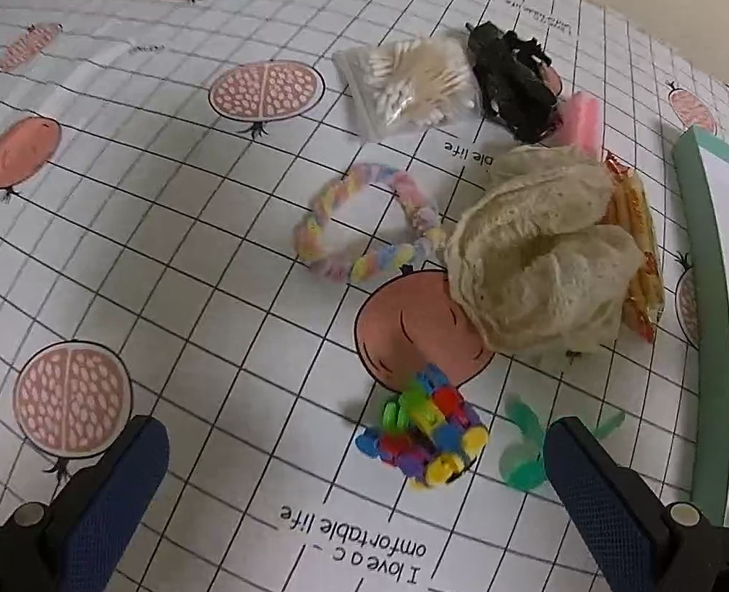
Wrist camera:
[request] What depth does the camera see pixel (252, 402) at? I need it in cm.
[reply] 19.0
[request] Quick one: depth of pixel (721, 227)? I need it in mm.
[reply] 259
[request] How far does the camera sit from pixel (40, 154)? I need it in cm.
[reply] 22.6
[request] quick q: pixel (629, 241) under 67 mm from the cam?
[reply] No
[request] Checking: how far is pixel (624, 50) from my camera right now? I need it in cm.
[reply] 32.9
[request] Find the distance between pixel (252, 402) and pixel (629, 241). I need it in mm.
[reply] 180
